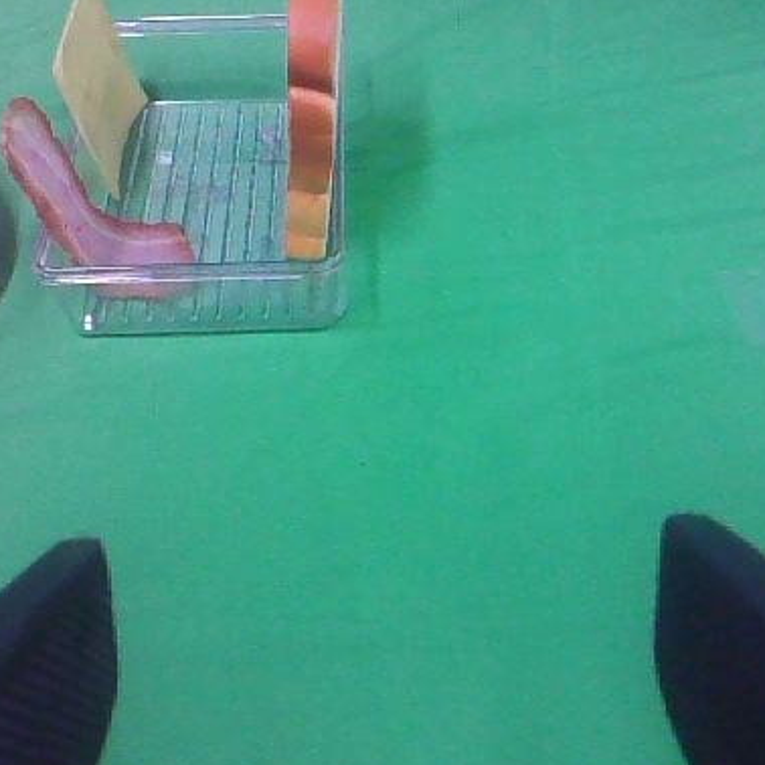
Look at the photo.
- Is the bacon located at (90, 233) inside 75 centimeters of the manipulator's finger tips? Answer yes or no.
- Yes
